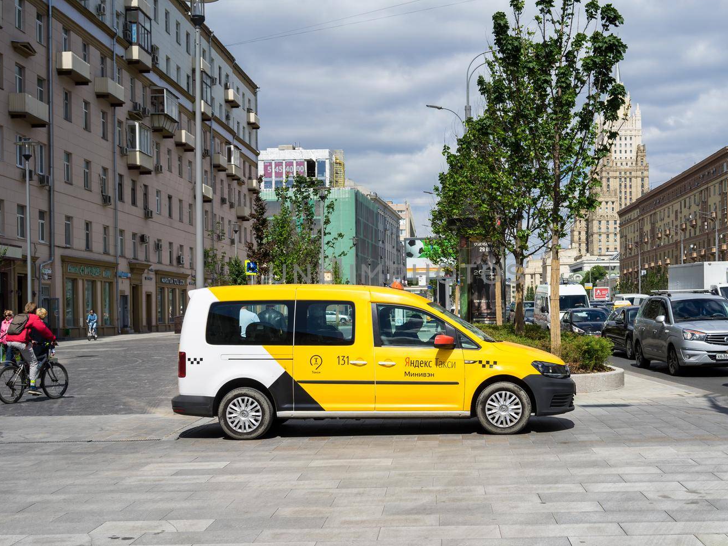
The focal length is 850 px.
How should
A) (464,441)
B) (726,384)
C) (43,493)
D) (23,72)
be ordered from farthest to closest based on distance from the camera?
(23,72), (726,384), (464,441), (43,493)

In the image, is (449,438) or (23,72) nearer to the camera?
(449,438)

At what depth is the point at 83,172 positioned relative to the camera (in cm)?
4419

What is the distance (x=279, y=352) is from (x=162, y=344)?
27.4m

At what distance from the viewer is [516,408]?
10.2 metres

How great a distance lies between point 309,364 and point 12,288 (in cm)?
2970

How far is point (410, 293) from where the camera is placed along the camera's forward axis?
1104cm

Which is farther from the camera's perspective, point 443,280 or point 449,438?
point 443,280

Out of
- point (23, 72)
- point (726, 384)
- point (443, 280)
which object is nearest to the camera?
point (726, 384)

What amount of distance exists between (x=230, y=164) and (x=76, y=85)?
26.2 m

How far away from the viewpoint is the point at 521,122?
18.1m

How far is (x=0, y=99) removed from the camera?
3611 centimetres

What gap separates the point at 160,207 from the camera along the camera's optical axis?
56.5 metres

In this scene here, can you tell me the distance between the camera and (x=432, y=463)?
27.7ft

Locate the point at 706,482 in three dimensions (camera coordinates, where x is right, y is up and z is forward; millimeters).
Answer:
(2896, -1775, 7066)

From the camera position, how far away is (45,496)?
7.44 metres

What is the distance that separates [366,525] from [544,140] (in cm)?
1280

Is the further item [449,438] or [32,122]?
[32,122]

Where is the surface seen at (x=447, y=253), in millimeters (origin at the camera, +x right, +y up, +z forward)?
(5658, 1339, 57019)

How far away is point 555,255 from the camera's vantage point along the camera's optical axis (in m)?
17.4

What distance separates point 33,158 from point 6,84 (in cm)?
357

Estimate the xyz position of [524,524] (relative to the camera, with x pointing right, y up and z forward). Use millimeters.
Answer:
(1135, -1772, 5940)

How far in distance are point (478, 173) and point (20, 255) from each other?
22.1 meters
